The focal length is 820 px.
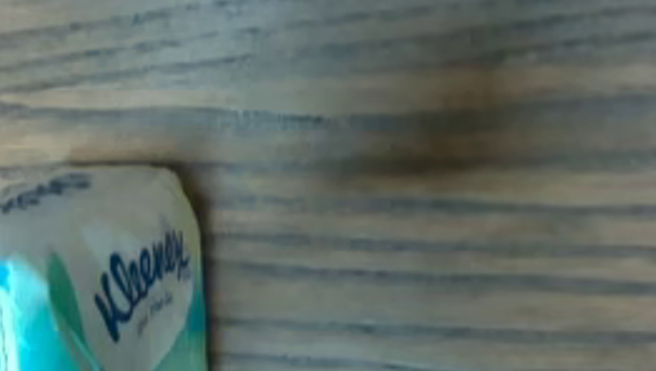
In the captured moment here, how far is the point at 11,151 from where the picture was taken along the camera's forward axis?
140mm

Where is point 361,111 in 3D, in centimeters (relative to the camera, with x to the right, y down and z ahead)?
(0.5, -1.2, 13.5)

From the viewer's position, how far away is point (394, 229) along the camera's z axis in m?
0.14

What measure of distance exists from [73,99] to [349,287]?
0.190 feet

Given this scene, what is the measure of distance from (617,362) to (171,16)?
0.09 meters

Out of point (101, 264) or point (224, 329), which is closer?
point (101, 264)

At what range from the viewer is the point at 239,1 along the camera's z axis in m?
0.13

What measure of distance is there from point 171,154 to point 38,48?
29mm

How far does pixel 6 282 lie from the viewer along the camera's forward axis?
0.290ft

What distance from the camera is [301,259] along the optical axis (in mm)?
141

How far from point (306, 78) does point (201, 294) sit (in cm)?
4.1

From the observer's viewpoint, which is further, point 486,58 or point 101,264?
point 486,58

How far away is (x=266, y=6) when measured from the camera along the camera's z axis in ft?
0.43

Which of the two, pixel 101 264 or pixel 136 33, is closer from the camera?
pixel 101 264

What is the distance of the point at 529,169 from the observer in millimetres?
136

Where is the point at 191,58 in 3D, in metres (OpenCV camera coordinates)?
(-0.023, -0.021, 0.135)

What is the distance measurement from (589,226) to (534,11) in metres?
0.04

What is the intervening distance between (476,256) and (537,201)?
0.01 meters

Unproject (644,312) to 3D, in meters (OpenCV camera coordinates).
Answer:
(0.051, 0.021, 0.139)

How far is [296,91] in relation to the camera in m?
0.14

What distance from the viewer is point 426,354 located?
0.14 metres
